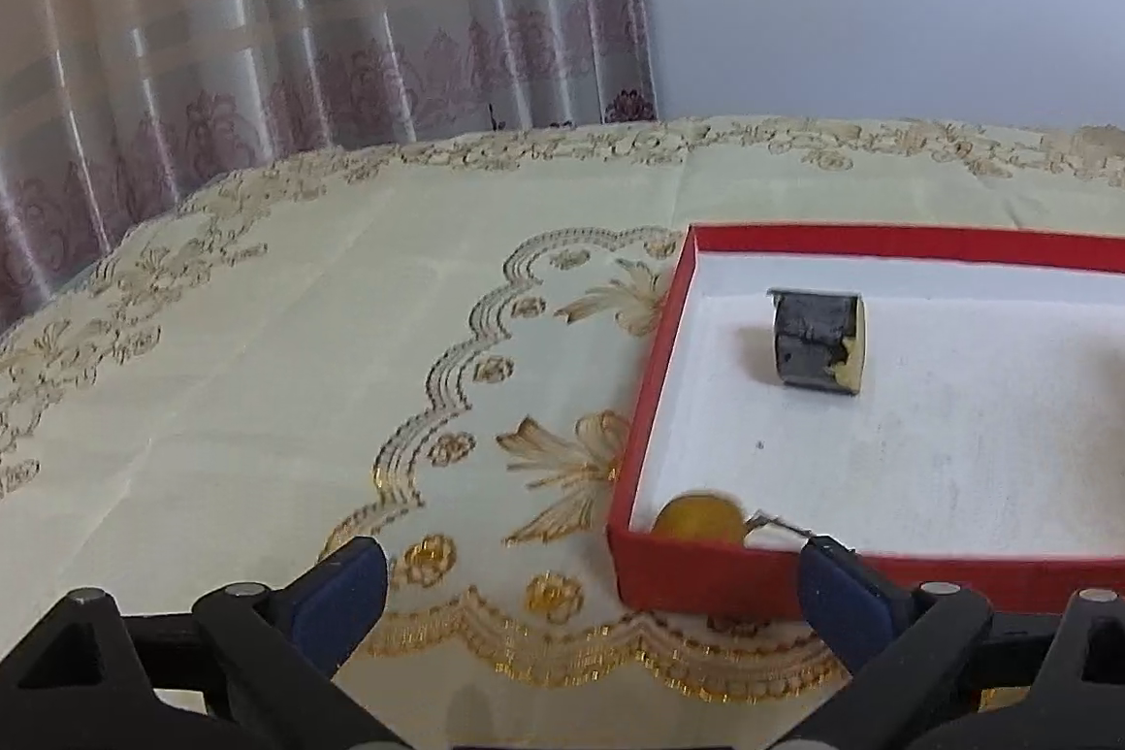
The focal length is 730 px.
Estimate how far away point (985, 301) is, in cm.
30.1
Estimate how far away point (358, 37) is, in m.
0.851
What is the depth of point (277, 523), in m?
0.241
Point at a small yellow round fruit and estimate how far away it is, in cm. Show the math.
Position in the image: (693, 517)
Opposite edges: (659, 513), (745, 519)
Apparent size = sqrt((745 - 659)^2 + (519 - 513)^2) = 86 px
True size: about 2.3 cm
Distance = focal length * true size / apparent size = 730 * 2.3 / 86 = 19.5 cm
